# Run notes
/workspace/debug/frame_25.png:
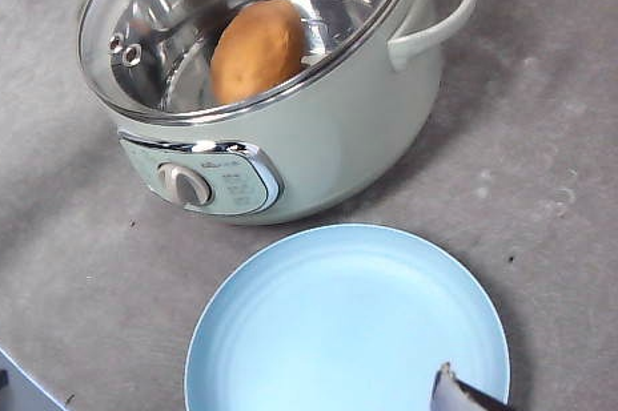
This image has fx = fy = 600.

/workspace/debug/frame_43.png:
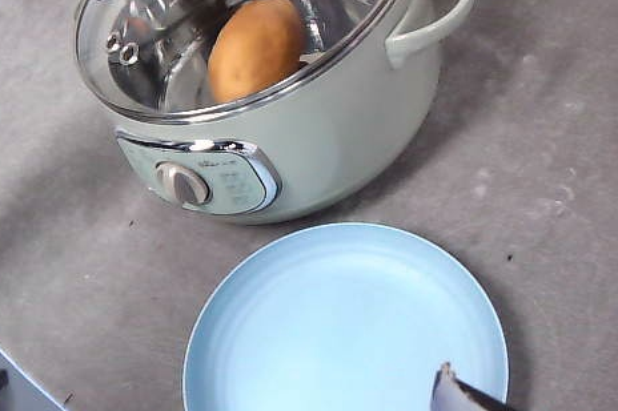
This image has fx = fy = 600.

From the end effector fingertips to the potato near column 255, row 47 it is 13 inches.
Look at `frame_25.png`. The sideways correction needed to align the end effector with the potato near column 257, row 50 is 1 inch to the right.
